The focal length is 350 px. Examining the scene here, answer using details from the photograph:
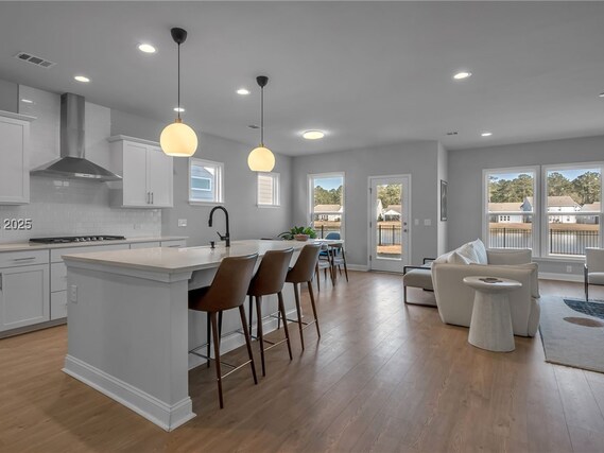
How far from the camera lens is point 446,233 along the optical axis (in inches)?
313

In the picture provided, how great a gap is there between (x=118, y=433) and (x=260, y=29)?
3014 mm

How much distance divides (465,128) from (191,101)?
14.9ft

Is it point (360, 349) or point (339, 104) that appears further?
point (339, 104)

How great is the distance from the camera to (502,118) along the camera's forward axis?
17.9ft

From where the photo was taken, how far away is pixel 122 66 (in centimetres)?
343

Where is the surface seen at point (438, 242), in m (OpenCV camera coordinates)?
(2.79, 0.32, 7.20)

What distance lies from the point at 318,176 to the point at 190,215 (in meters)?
3.63

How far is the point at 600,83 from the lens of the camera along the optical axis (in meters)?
4.09

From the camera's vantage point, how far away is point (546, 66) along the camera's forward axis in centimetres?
364

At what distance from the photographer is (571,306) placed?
15.5 ft

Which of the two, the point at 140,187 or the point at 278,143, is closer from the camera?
the point at 140,187

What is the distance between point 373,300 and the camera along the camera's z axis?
5013 millimetres

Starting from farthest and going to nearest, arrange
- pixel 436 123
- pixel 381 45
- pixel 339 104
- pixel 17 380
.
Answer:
1. pixel 436 123
2. pixel 339 104
3. pixel 381 45
4. pixel 17 380

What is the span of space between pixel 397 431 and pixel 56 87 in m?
4.82

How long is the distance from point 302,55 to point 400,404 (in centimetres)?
303

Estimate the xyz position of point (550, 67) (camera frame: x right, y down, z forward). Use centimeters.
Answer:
(255, -164, 366)

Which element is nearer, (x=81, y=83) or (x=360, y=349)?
(x=360, y=349)

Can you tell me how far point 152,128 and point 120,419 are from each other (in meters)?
4.48

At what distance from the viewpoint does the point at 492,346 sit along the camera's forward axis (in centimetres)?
320

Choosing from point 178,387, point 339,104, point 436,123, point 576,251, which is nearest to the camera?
point 178,387

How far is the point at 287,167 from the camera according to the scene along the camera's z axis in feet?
28.1

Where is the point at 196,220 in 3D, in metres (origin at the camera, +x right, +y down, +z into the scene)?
(-1.86, -0.11, 6.06)
